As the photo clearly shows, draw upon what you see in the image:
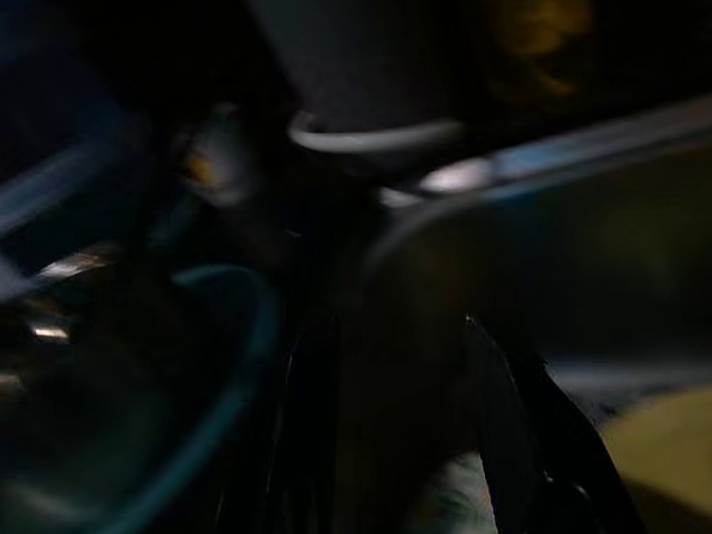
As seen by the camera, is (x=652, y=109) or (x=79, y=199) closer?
(x=652, y=109)

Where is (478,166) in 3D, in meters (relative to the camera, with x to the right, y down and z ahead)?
(0.088, -0.072, 0.344)

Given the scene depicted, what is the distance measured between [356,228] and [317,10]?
0.482ft

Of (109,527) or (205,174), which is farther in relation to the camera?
(205,174)

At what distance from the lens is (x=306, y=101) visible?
0.370m

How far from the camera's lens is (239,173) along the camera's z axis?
0.475 meters

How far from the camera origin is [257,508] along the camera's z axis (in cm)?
6.3

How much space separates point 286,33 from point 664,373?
1.168ft

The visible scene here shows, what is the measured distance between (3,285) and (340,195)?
304 mm

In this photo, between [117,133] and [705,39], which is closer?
[705,39]

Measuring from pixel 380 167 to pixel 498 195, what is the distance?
9.2 centimetres

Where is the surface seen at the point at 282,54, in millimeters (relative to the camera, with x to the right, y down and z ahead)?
(-53, -154, 349)

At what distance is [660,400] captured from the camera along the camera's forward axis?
32.2cm

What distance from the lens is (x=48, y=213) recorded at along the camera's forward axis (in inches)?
16.99

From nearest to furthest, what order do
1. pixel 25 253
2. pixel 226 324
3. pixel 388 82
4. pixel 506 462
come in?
1. pixel 506 462
2. pixel 226 324
3. pixel 388 82
4. pixel 25 253

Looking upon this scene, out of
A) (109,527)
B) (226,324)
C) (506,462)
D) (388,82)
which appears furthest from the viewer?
(388,82)

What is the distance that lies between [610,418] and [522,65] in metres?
0.279

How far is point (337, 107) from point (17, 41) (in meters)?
0.266

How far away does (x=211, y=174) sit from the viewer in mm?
468

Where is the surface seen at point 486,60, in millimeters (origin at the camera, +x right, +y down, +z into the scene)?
(101, -159, 369)

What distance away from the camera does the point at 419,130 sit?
33.4 cm

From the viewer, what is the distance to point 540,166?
12.67 inches

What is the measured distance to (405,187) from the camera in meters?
0.372
